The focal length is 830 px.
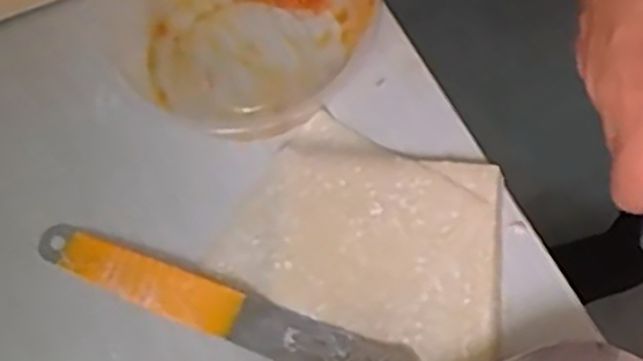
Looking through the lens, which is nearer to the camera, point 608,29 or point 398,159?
point 608,29

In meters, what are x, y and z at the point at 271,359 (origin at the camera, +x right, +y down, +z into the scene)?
(-0.018, 0.065, 0.304)

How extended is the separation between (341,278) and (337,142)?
0.200 feet

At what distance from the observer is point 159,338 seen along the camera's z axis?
0.314 m

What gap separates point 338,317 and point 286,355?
0.076 feet

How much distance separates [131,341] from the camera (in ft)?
1.039

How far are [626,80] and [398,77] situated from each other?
0.348 ft

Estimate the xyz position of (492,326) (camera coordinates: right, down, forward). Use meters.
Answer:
(0.063, 0.054, 0.303)

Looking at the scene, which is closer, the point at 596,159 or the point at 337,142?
the point at 337,142

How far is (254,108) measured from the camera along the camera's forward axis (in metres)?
0.351

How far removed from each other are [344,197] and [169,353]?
3.47 inches

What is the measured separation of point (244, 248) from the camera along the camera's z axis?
12.88 inches

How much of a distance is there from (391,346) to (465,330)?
2.8 centimetres

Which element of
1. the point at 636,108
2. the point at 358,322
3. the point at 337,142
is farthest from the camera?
the point at 337,142

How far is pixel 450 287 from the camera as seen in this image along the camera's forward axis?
1.018 feet

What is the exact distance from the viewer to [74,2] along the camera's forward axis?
0.375 m

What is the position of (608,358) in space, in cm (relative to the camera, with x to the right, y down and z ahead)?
(10.0, 6.2, 28.0)

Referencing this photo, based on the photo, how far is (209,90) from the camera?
357 millimetres

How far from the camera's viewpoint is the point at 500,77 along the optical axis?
118.5 centimetres

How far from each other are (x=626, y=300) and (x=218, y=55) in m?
0.786

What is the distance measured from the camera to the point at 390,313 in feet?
1.012

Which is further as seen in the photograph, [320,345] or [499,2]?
[499,2]

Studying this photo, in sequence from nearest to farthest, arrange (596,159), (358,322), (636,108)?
(636,108) < (358,322) < (596,159)
